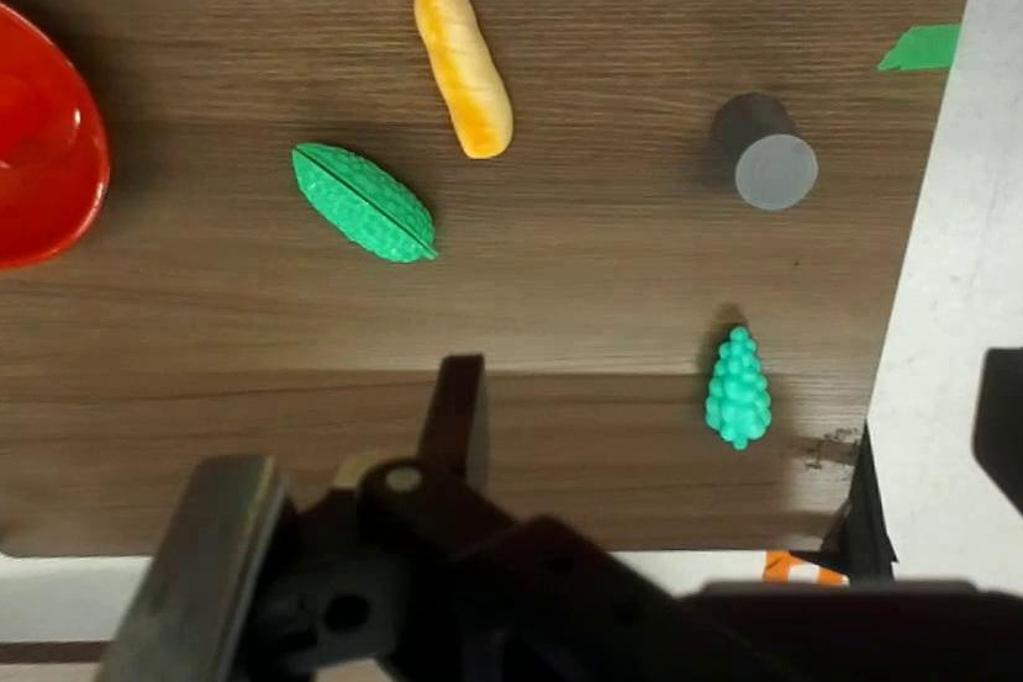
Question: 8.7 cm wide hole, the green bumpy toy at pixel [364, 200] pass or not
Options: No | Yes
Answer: Yes

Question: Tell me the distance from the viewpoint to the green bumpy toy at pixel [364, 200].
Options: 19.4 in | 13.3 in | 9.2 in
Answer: 19.4 in

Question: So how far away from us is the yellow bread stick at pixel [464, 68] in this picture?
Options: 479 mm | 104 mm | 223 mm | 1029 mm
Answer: 479 mm

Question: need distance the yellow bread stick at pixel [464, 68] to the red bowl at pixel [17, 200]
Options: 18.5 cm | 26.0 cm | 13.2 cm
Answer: 26.0 cm

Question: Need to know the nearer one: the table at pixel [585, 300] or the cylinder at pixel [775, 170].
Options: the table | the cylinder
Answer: the cylinder

